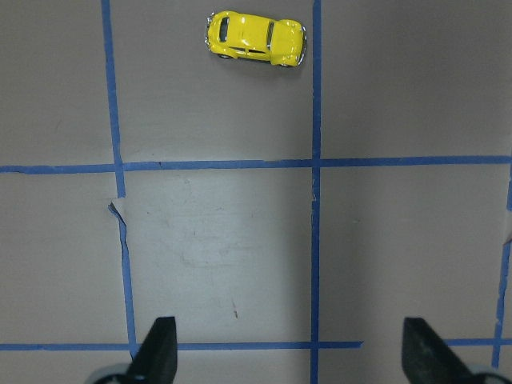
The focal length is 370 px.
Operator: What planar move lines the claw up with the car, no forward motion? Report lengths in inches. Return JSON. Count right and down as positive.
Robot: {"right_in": -1.5, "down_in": -7.9}
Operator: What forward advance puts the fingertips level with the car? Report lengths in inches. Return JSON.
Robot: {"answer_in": 10.5}
